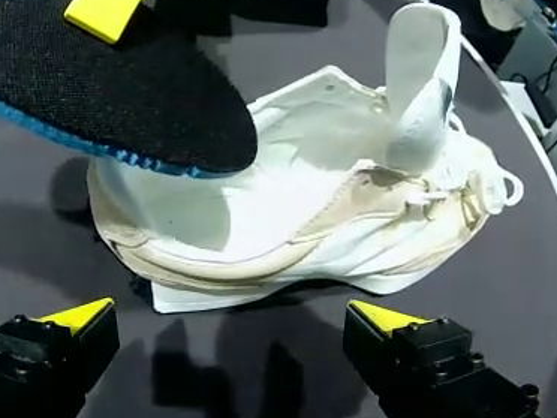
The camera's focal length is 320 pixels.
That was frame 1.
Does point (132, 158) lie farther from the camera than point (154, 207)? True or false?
False
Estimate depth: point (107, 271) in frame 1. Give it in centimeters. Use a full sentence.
Point (107, 271) in frame 1 sits 19.9 cm from the camera.
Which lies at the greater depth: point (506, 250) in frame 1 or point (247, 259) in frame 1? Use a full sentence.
For point (506, 250) in frame 1 versus point (247, 259) in frame 1, the deeper object is point (506, 250) in frame 1.
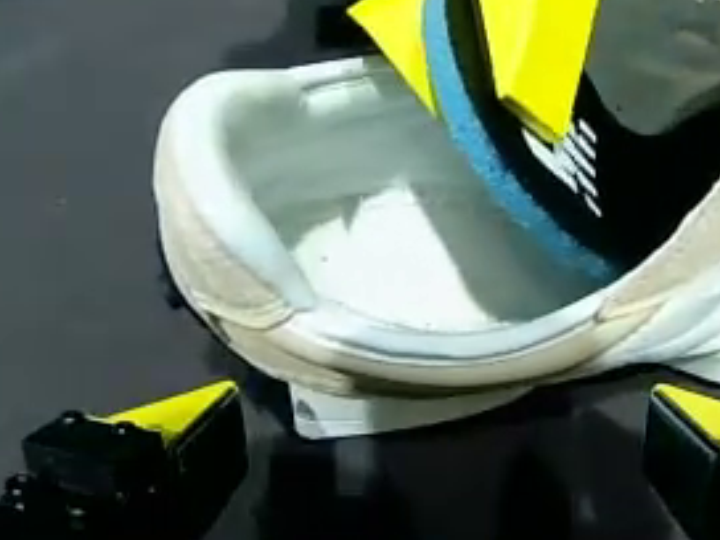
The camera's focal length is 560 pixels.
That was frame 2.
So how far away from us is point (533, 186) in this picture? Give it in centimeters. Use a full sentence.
From where the picture was taken, point (533, 186) is about 9.5 cm away.
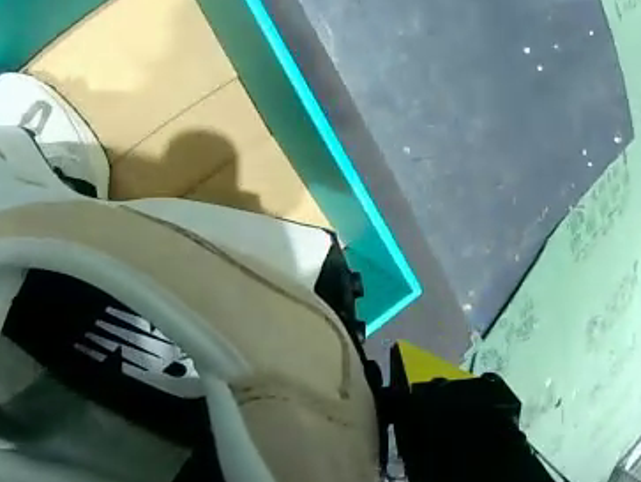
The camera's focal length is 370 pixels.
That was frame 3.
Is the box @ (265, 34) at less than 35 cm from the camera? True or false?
True
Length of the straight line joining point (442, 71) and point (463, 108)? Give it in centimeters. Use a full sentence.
Measured point to point, point (442, 71) and point (463, 108) are 16.8 cm apart.
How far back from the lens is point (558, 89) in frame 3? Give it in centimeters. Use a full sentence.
In camera coordinates, point (558, 89) in frame 3 has a depth of 139.9 cm.
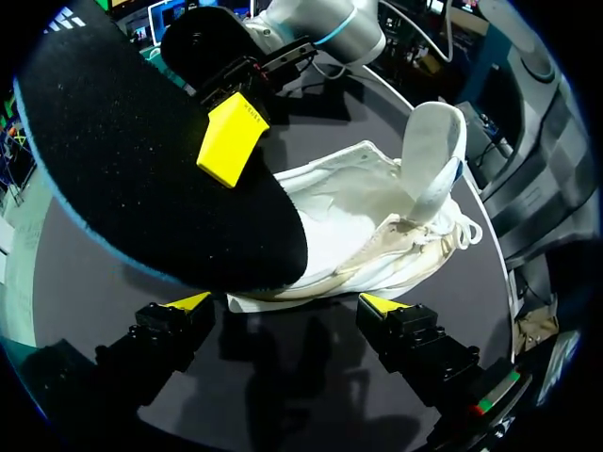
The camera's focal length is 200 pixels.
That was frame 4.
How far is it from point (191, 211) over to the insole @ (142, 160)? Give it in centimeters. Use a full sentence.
The distance separating point (191, 211) and the insole @ (142, 160) is roughly 2.4 cm.
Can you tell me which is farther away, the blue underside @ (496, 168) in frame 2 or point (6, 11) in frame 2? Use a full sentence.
Between the blue underside @ (496, 168) in frame 2 and point (6, 11) in frame 2, the greater distance from the camera belongs to point (6, 11) in frame 2.
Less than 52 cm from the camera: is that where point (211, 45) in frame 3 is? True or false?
True
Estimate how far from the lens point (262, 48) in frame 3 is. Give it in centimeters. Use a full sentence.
Point (262, 48) in frame 3 lies at roughly 22.3 cm from the camera.
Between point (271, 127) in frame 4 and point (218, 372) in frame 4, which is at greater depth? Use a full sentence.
Comparing point (218, 372) in frame 4 and point (271, 127) in frame 4, the more distant object is point (271, 127) in frame 4.
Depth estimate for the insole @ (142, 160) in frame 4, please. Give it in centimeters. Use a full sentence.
The camera is separated from the insole @ (142, 160) in frame 4 by 4.4 cm.
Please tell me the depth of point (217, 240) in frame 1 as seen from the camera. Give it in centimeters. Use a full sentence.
The estimated depth of point (217, 240) in frame 1 from the camera is 13.7 cm.
